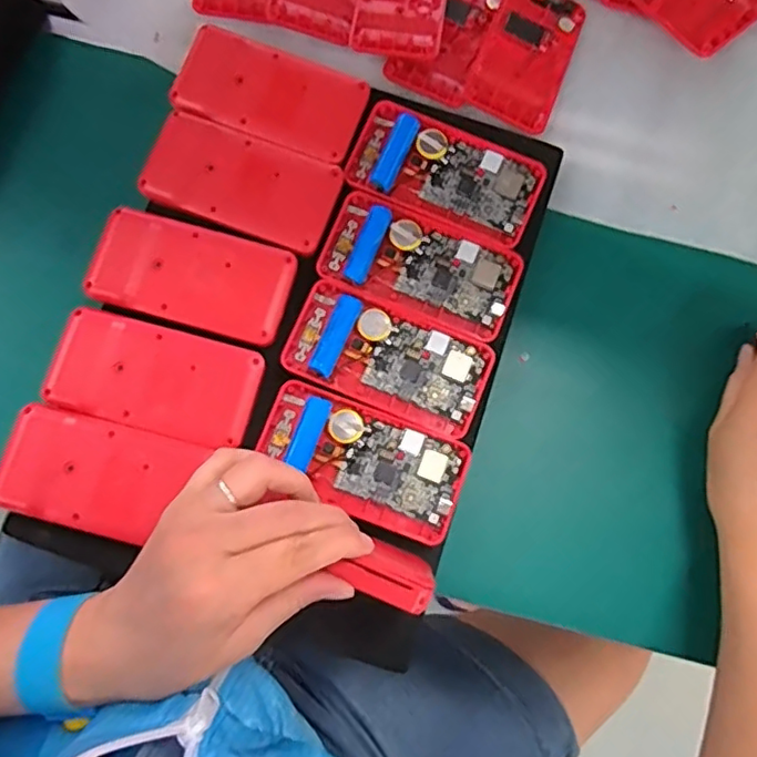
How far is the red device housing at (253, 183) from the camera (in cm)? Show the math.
Edges: (150, 152), (331, 215)
True span ≈ 12.1 cm
Span in pixels = √((331 − 150)² + (215 − 152)²) = 192 px
Focal length ≈ 630 px
Depth = focal length × true span ÷ span in pixels = 630 × 12.1 ÷ 192 = 39.7 cm
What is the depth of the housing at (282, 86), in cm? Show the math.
Edges: (183, 63), (357, 127)
True span ≈ 12.1 cm
Span in pixels = √((357 − 183)² + (127 − 63)²) = 185 px
Depth = focal length × true span ÷ span in pixels = 630 × 12.1 ÷ 185 = 41.2 cm
